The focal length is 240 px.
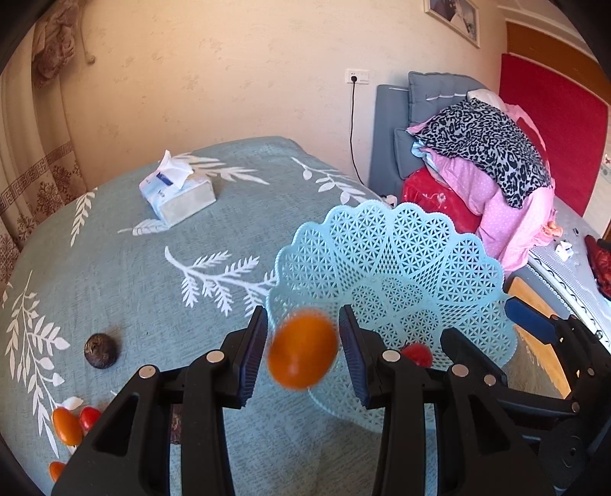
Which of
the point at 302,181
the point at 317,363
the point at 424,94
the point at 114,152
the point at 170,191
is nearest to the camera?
the point at 317,363

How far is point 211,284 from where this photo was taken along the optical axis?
237 mm

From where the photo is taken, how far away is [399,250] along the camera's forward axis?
0.789 feet

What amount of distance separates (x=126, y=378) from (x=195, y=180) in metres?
0.275

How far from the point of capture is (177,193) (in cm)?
29.1

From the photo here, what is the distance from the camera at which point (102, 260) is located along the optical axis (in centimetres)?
25.4

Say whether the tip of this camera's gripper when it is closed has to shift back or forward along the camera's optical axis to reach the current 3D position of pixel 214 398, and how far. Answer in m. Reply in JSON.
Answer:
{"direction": "back", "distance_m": 0.075}

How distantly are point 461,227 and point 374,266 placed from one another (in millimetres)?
1110

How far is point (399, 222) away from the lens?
0.780ft

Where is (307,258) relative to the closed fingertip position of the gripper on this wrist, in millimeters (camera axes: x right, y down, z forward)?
(4, -29, 85)

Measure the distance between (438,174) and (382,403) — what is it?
139.6 centimetres

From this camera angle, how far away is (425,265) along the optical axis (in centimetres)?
22.8

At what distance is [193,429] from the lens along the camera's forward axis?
0.042m

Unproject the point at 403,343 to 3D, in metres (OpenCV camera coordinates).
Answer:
(0.090, 0.081, 0.184)

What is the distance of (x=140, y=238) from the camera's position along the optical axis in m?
0.287

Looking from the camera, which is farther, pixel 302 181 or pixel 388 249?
pixel 302 181

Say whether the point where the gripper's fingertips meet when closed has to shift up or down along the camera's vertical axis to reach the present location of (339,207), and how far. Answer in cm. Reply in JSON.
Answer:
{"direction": "up", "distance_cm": 7.9}

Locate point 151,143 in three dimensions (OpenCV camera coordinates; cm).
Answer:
(-68.5, -49.4, 82.1)

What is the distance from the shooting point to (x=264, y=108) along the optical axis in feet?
3.250

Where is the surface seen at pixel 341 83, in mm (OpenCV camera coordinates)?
(220, -959, 1075)

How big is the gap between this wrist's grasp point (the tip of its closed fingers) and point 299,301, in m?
0.064

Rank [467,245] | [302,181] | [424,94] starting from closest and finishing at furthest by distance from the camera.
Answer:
1. [467,245]
2. [302,181]
3. [424,94]

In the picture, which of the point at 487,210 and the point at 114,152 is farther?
the point at 487,210

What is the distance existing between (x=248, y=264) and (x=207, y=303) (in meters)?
0.064

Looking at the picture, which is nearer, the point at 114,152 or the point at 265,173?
the point at 265,173

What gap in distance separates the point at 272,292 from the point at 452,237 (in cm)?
19.0

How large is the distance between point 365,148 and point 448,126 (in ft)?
1.949
